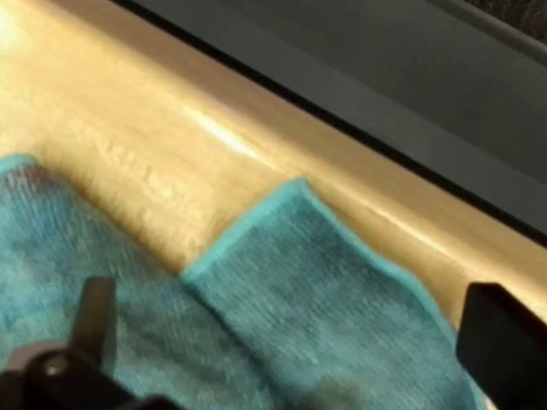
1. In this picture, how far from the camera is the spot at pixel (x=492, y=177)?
Around 1.12 m.
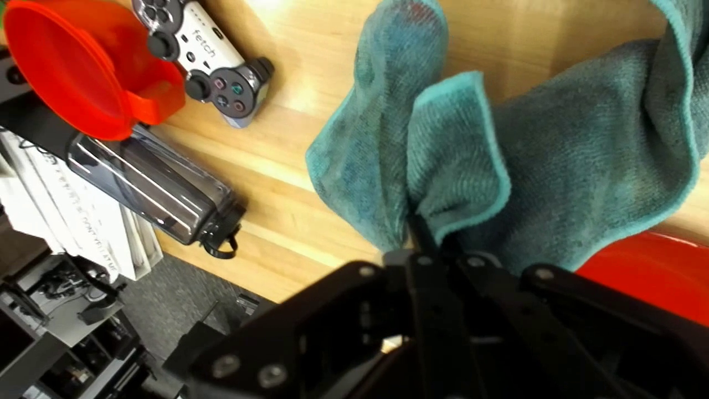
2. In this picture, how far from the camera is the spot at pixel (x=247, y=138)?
Around 0.46 m.
